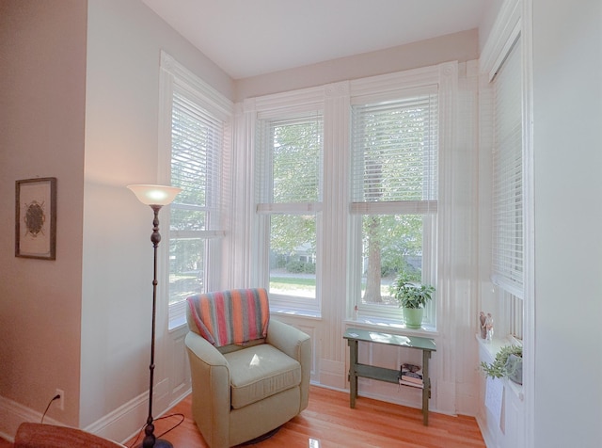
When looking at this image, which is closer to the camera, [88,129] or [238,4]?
[88,129]

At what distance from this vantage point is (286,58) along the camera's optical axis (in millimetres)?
2668

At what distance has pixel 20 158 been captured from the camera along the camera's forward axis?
190 cm

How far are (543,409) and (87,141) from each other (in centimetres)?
261

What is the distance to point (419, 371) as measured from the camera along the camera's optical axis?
7.39 ft

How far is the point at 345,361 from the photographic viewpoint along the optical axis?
2.51 meters

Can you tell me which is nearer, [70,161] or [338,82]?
[70,161]

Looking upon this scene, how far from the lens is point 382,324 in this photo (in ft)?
8.04

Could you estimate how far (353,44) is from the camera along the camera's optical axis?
8.02 ft

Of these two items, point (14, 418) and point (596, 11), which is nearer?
point (596, 11)

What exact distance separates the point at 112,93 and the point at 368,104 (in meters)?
2.01

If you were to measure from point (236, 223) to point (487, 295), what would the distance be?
2.31m

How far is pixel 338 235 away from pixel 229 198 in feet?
4.12

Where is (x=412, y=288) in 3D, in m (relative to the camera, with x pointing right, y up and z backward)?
(0.92, -0.53, -2.33)

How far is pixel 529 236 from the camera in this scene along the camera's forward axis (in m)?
1.27

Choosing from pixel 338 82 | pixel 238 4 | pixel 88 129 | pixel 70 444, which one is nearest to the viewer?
pixel 70 444

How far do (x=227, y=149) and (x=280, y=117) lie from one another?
0.67m

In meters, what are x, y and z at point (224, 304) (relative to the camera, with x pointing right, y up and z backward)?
(-0.64, -0.67, -2.36)

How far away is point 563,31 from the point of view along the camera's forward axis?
0.92 metres

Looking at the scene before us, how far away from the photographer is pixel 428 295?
2.28 metres

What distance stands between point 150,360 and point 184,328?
13.7 inches

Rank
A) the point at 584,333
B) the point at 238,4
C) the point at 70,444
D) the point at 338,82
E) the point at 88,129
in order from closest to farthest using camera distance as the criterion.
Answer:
the point at 70,444 → the point at 584,333 → the point at 88,129 → the point at 238,4 → the point at 338,82

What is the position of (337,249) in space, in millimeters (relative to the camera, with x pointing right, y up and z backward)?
(333, -238, -2588)
